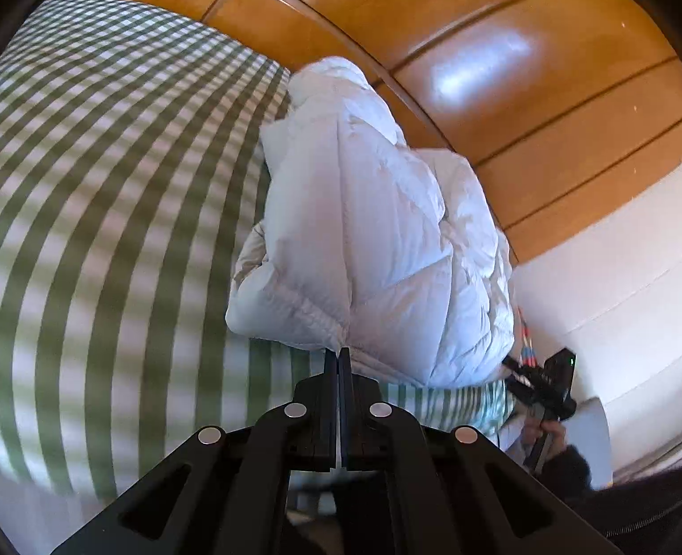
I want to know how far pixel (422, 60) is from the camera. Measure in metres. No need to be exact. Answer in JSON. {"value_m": 0.47}
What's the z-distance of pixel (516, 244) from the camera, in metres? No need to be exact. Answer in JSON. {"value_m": 1.04}
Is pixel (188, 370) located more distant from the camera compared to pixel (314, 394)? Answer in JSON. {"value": true}
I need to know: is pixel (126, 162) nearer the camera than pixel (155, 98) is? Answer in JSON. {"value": true}
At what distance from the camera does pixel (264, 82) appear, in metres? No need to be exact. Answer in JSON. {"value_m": 0.33}
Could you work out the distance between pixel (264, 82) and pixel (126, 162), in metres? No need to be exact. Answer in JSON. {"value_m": 0.30}
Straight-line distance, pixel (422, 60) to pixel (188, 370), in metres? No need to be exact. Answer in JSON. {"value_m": 0.71}
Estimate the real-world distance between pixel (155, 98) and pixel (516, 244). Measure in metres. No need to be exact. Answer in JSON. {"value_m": 1.29}
